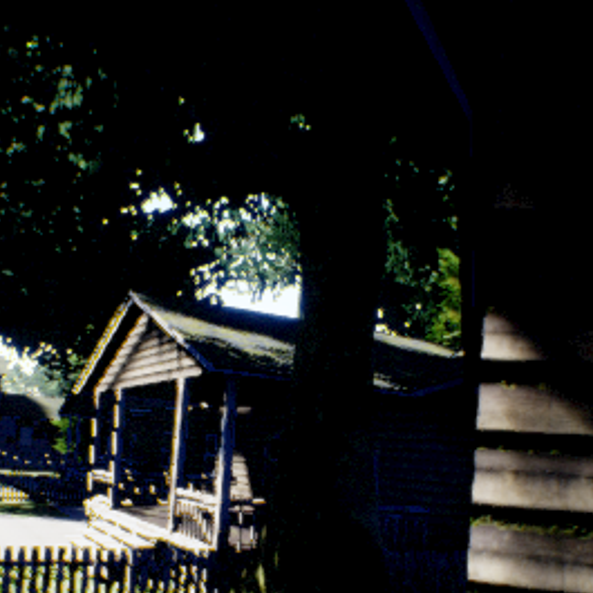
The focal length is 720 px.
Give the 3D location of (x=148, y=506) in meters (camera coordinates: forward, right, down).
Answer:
(21.66, -4.69, 6.76)

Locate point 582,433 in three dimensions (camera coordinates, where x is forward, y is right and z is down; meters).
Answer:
(2.19, 0.87, 0.43)

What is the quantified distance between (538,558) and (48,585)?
9864 millimetres

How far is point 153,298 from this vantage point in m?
17.5

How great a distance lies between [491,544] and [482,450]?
0.97 feet

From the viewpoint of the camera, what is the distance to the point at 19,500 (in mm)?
30575

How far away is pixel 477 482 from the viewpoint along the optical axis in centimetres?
223

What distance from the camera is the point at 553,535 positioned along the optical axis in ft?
7.00

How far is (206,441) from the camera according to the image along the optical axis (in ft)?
86.8

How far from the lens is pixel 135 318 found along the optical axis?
18892mm

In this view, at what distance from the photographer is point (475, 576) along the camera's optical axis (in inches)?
85.0

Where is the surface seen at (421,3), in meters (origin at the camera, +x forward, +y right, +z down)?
(3.82, 0.59, -1.35)

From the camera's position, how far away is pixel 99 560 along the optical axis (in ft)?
34.6

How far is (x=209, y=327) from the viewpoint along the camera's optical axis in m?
15.7

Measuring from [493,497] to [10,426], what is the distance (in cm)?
6538
